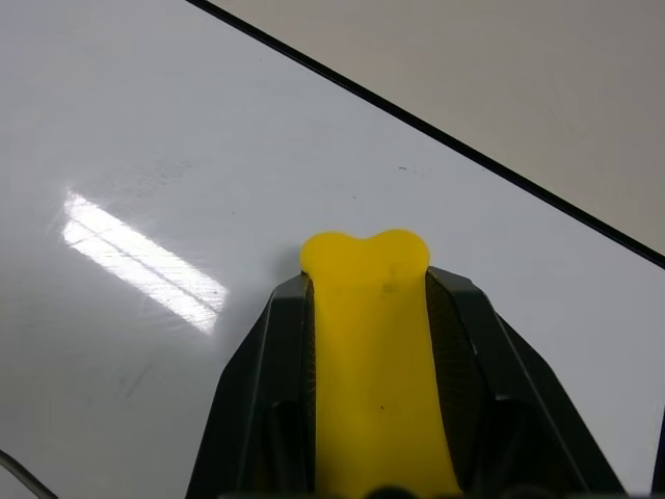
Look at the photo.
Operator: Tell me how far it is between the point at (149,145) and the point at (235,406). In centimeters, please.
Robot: Approximately 9.8 centimeters.
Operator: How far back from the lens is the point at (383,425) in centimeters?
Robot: The depth is 8.2 centimeters.
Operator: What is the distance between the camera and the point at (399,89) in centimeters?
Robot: 14.9 centimeters, roughly.
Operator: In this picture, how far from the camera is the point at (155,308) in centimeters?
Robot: Roughly 11.2 centimeters.
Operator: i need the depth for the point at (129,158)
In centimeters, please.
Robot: 12.6 centimeters or so.
